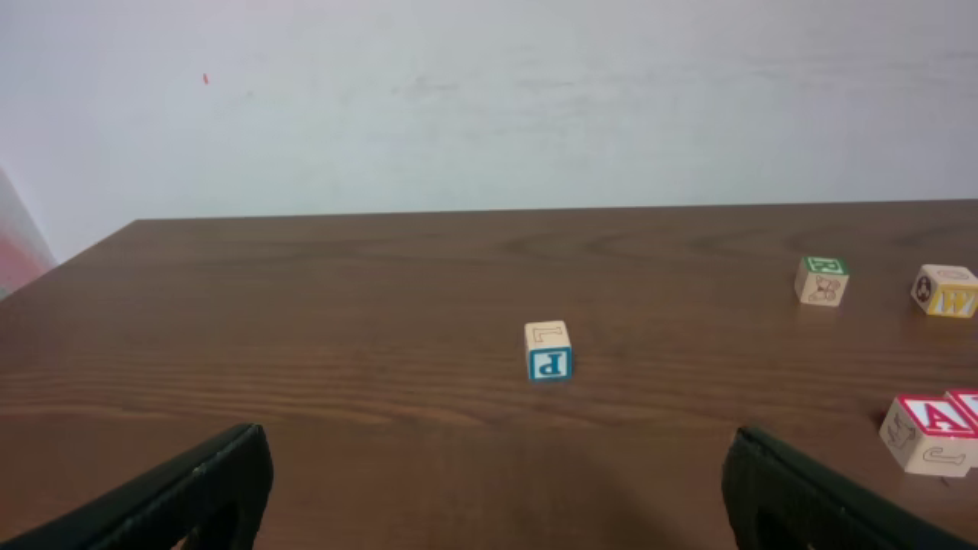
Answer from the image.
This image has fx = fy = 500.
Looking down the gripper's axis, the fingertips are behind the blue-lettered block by 22.3 centimetres.
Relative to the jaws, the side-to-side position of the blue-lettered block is 3.9 centimetres to the right.
